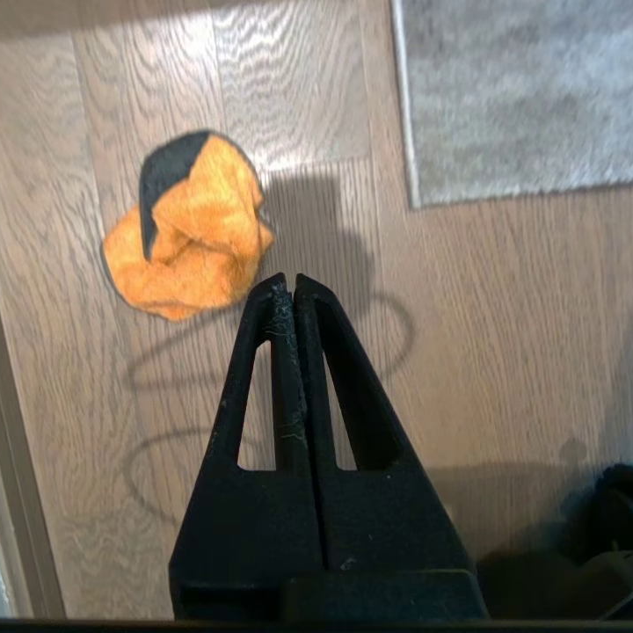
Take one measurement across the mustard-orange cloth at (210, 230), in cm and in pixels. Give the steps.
Real size ≈ 15.9 cm
Opposite edges: (131, 305), (259, 185)
Size in pixels = √((259 − 131)² + (305 − 185)²) = 175 px
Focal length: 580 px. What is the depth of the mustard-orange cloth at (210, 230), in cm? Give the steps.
Distance = focal length × real size / size in pixels = 580 × 15.9 / 175 = 52.7 cm
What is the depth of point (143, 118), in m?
0.52
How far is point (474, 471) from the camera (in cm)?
58.0
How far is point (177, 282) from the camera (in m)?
0.52
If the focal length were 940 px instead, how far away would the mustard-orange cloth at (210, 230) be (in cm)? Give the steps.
Distance = focal length × real size / size in pixels = 940 × 15.9 / 175 = 85.4 cm
